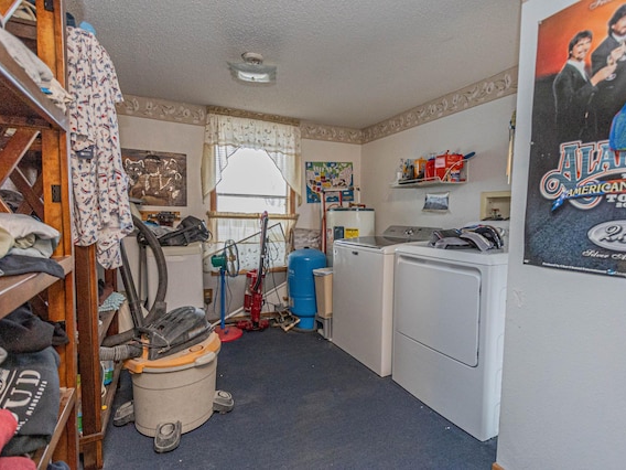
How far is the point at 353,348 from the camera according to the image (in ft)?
9.07

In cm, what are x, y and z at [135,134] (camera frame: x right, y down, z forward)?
(-171, -97, 316)

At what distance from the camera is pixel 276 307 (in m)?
3.84

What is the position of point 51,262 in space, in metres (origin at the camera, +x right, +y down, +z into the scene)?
(-0.58, 0.06, 0.74)

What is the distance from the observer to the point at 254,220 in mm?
3696

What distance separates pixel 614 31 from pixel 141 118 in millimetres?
3419

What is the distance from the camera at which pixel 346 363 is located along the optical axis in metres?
2.66

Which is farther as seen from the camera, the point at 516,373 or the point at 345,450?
the point at 345,450

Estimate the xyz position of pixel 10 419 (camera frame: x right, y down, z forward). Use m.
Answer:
(-0.53, 0.32, 0.58)

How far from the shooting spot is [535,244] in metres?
1.33

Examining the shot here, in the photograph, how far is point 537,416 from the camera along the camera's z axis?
1.34 metres

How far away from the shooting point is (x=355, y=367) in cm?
259

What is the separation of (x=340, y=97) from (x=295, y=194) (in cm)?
121

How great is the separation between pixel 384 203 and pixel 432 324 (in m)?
2.04

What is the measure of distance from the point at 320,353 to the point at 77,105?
2406 mm

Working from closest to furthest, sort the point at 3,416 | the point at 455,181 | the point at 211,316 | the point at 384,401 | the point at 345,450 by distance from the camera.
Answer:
the point at 3,416
the point at 345,450
the point at 384,401
the point at 455,181
the point at 211,316

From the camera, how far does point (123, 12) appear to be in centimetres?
183

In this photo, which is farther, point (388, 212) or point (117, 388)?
point (388, 212)

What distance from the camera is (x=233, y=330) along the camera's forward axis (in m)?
3.31

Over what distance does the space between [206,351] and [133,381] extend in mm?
407

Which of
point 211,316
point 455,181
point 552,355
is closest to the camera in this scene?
point 552,355

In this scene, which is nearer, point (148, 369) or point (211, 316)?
point (148, 369)

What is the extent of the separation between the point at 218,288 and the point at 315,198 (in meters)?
1.54
